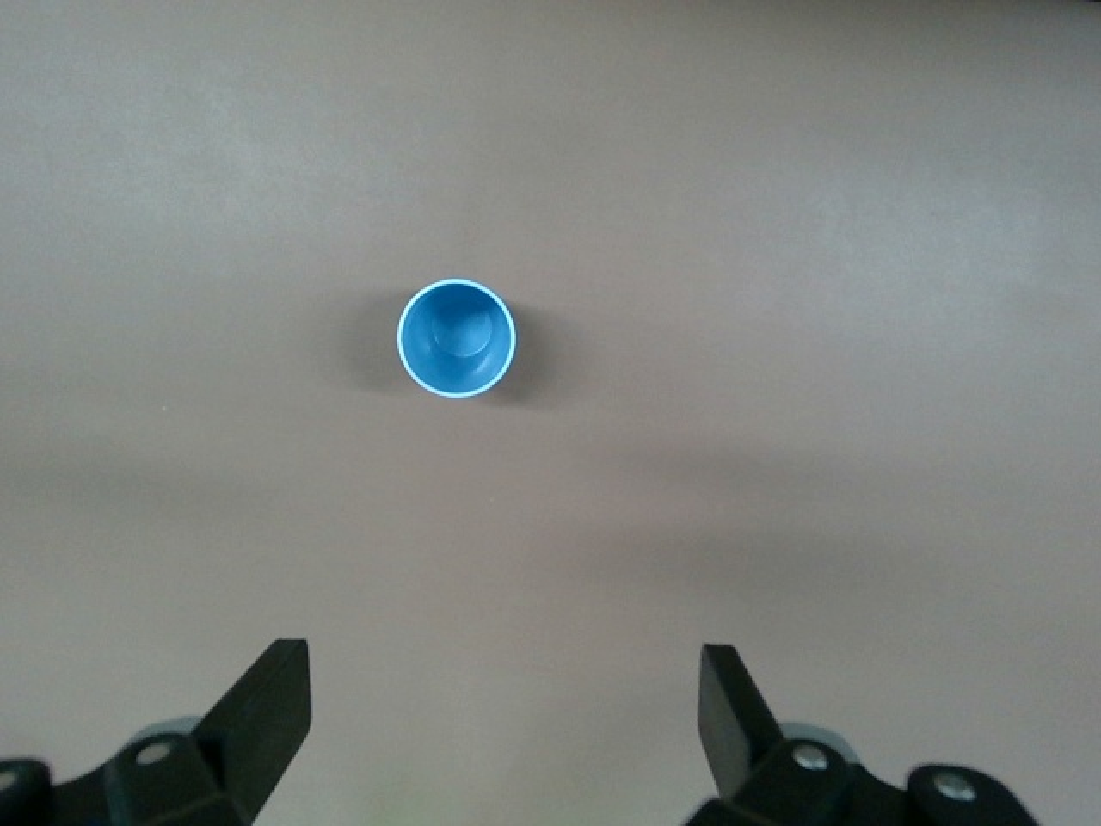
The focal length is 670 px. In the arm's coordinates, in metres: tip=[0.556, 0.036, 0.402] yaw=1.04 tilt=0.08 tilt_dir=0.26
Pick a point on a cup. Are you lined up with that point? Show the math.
Cup: pixel (456, 331)
Spot straight below the gripper: (509, 404)
Error right in the image ≈ -0.042 m
Error up in the image ≈ 0.062 m
Image right, in the arm's axes = (cos(yaw), sin(yaw)) = (cos(1.04), sin(1.04)) = (0.506, 0.862)
Image up, in the arm's axes = (-sin(yaw), cos(yaw)) = (-0.862, 0.506)
Move = error right × image right + error up × image up = -0.042 × (0.506, 0.862) + 0.062 × (-0.862, 0.506) = (-0.075, -0.005) m
Target = tip + move = (0.556, 0.036) + (-0.075, -0.005) = (0.481, 0.031) m
Distance to move = √((-0.075)² + (-0.005)²) = 0.075 m
Lined up (within 0.02 m)? 0.075 ≥ 0.02, so no
